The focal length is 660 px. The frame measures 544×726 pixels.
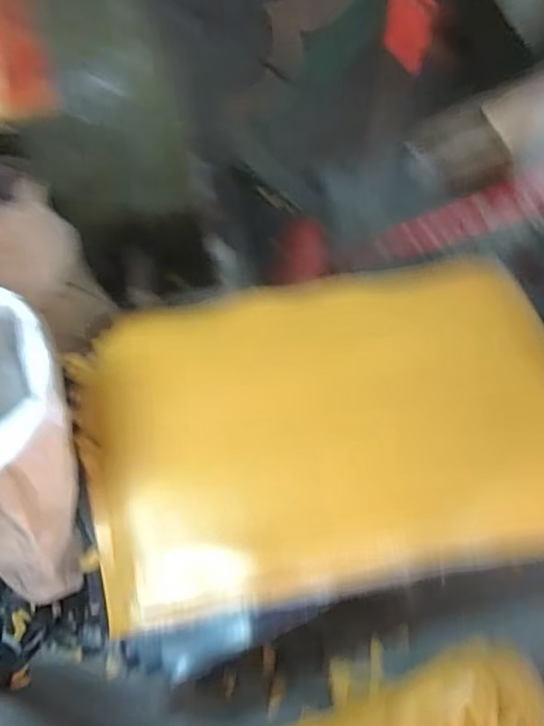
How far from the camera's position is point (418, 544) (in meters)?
1.113

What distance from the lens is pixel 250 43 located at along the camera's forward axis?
1.547m

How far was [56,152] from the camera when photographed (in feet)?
4.978

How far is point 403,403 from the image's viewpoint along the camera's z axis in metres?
1.265

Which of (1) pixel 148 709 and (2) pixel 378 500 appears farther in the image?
(1) pixel 148 709

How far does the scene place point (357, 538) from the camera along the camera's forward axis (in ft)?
3.688

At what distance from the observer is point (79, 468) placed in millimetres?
1270

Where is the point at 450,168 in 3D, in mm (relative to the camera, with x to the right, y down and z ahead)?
(478, -509, 1834)

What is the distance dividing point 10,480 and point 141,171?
34.29 inches

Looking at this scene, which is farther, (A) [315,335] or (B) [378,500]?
(A) [315,335]

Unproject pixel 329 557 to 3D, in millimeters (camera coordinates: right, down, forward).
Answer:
(101, 341, 1115)

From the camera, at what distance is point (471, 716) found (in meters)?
1.065

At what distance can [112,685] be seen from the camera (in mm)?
1329

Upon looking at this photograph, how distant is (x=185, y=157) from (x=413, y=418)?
0.894 meters

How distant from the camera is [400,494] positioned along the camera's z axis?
45.77 inches

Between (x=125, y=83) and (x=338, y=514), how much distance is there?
100.8 cm

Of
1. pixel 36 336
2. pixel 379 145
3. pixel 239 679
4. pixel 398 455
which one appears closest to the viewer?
pixel 36 336

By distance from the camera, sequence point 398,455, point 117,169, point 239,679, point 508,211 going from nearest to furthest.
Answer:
point 398,455 < point 239,679 < point 508,211 < point 117,169

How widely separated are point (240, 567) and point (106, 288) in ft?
3.154

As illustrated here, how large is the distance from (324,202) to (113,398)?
0.979m

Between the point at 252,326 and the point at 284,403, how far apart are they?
0.619ft

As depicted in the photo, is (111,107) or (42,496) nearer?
(42,496)

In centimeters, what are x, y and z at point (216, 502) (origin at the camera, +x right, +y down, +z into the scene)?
(-10.1, 25.8, 118.8)
